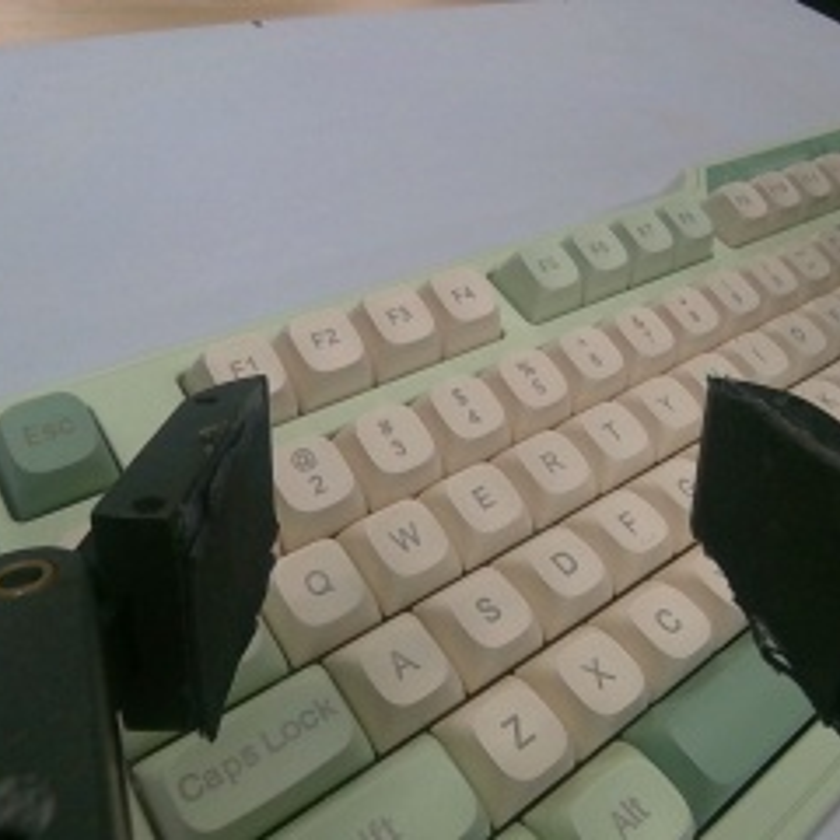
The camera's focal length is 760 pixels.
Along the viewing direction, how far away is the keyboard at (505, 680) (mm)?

128 millimetres

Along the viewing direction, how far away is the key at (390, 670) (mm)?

123 millimetres

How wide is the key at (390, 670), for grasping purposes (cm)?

1.8 centimetres

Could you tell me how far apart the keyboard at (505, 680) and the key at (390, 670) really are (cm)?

2.1 centimetres

